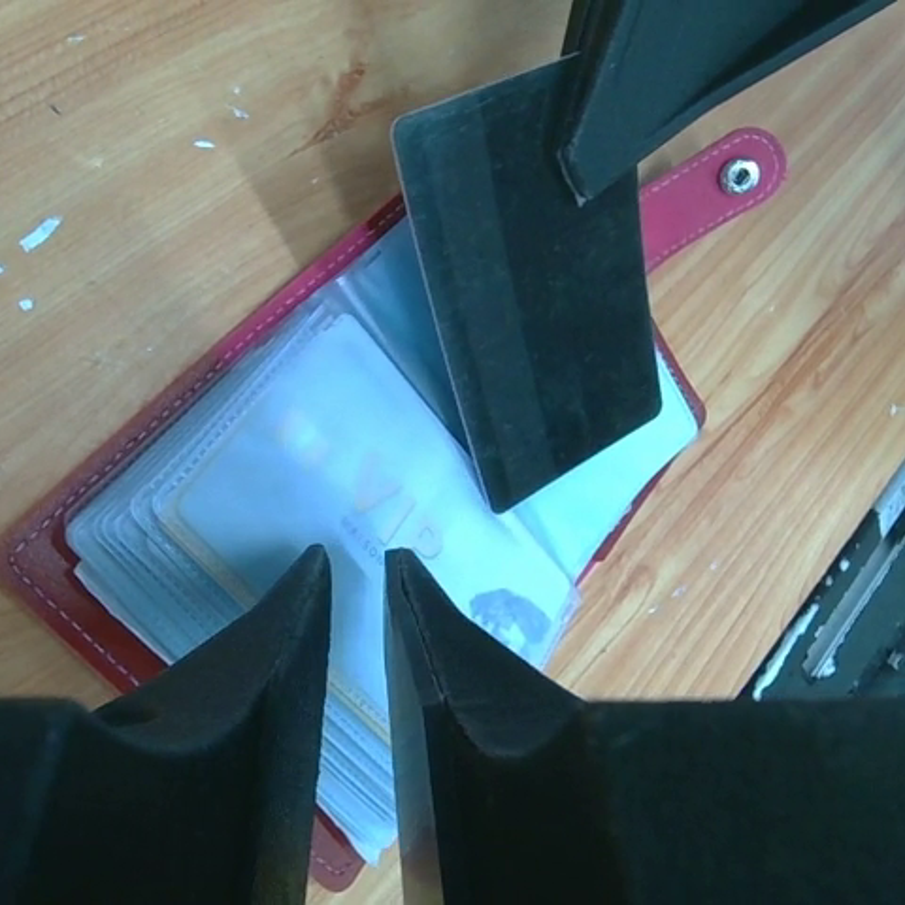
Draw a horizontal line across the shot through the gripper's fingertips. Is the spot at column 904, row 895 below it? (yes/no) yes
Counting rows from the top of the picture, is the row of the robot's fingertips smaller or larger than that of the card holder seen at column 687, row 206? larger
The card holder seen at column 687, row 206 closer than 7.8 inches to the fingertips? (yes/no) yes
